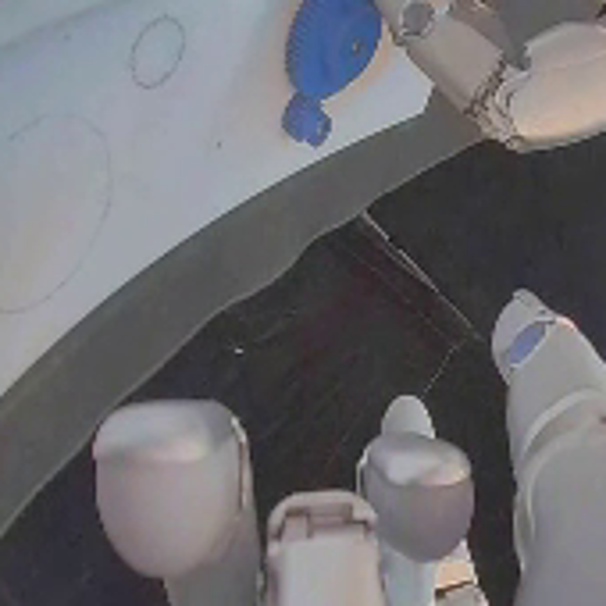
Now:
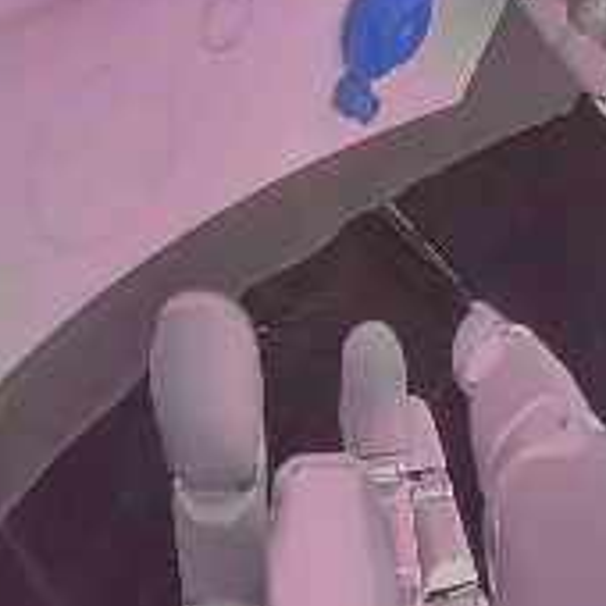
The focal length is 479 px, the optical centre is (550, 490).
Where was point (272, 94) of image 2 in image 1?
[216, 124]
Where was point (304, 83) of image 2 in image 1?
[249, 109]
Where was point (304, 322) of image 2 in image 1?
[279, 341]
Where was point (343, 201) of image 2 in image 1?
[306, 222]
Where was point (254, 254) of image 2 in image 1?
[216, 285]
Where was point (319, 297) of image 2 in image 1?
[295, 314]
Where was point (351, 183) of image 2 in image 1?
[310, 205]
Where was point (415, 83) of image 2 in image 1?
[368, 99]
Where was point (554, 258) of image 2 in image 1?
[532, 261]
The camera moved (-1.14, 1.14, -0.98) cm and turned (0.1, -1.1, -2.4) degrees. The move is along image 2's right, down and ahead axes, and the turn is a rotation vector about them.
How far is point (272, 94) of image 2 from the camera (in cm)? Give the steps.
Match in image 1: (216, 124)
Lens distortion: too large to triangulate
Depth ~ 17.5 cm
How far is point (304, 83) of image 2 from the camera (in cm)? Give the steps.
Match in image 1: (249, 109)
Lens distortion: too large to triangulate
Depth ~ 19.0 cm
